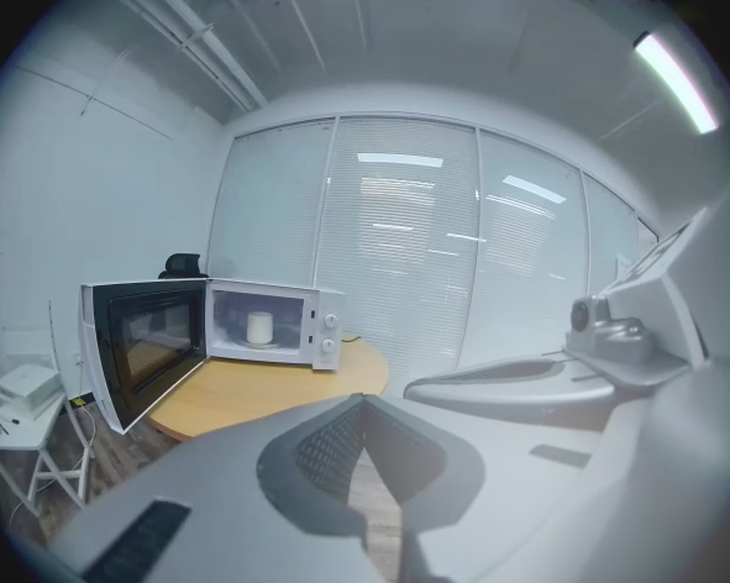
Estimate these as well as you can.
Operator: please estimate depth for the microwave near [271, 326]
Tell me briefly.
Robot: 1.9 feet.
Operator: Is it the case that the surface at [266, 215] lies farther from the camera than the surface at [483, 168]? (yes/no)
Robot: Yes.
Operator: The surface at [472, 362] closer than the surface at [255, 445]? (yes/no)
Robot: No.
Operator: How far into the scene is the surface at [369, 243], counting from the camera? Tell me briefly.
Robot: The camera is 4.1 feet from the surface at [369, 243].
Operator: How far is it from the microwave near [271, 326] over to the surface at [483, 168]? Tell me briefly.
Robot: Somewhere around 5.5 feet.
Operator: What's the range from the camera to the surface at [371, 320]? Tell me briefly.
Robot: That's 4.1 feet.
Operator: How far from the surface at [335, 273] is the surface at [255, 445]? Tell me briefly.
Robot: About 4.1 feet apart.
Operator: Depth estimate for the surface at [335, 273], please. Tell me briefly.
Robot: Maybe 4.2 feet.
